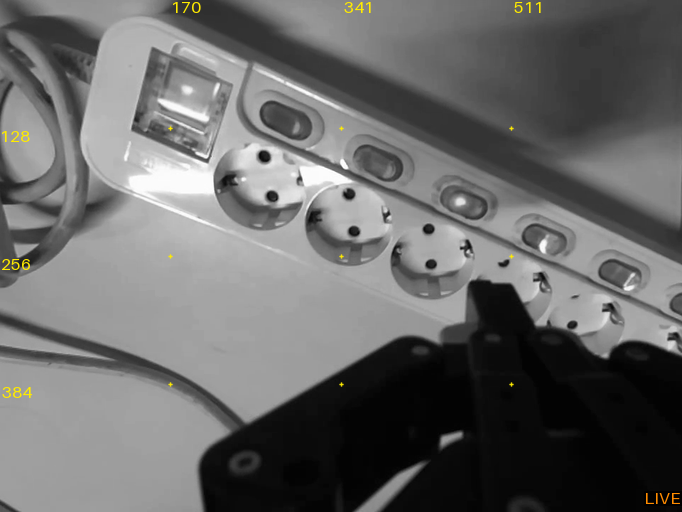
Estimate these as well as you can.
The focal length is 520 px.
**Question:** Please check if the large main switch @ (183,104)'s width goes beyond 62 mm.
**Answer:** Nope.

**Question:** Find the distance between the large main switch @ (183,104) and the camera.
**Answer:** About 212 mm.

